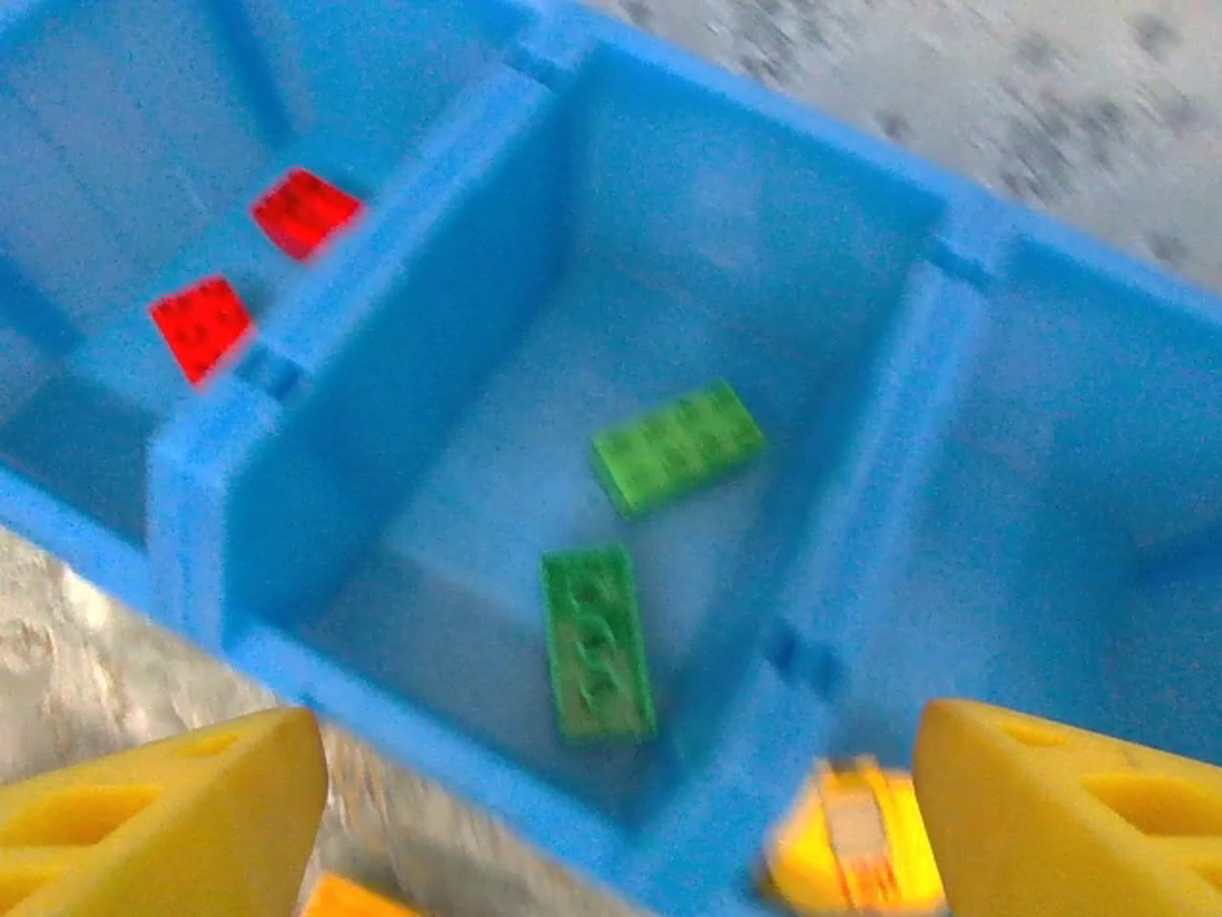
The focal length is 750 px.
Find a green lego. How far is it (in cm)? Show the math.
Location: (596, 648)
Edge pixels: (579, 550), (610, 737)
Size in pixels = sqrt((610 - 579)^2 + (737 - 550)^2) = 190 px
Real size: about 6.4 cm
Depth = focal length * real size / size in pixels = 750 * 6.4 / 190 = 25.3 cm
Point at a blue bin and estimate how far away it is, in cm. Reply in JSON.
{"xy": [608, 228], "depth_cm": 32.5}
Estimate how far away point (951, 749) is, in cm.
8.4
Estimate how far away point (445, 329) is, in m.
0.254
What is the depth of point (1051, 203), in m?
0.295
